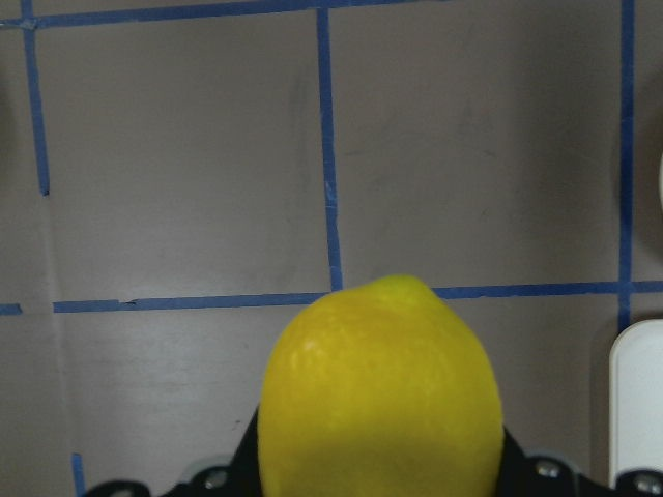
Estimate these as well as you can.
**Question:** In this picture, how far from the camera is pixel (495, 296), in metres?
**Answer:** 0.403 metres

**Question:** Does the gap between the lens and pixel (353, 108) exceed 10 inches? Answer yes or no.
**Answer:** Yes

